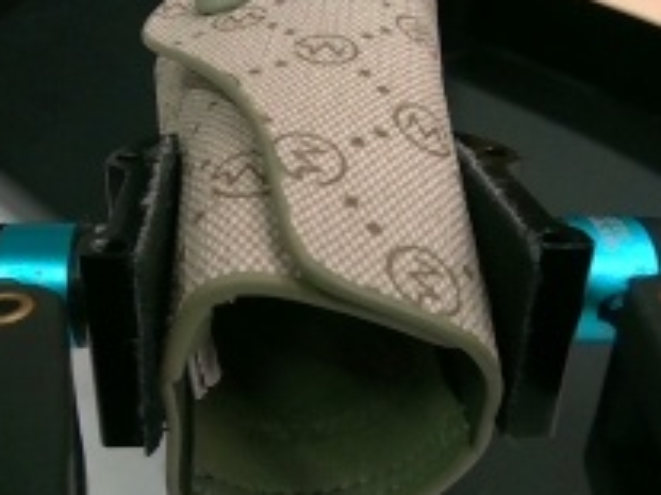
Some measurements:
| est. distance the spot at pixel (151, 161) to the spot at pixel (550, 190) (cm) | 14.1 |
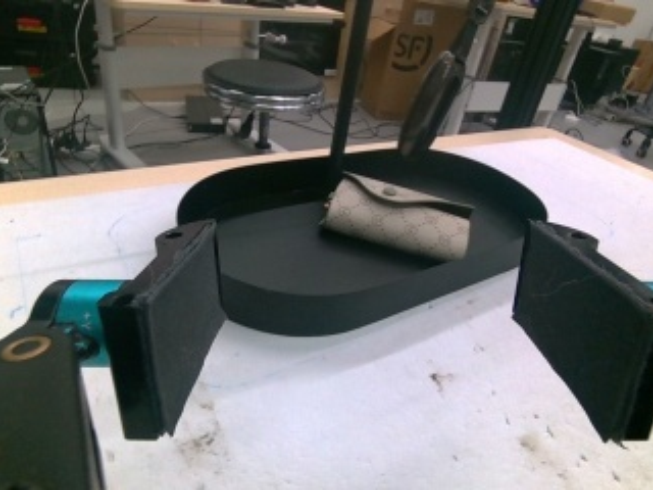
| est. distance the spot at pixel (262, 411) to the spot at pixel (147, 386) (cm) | 13.7 |
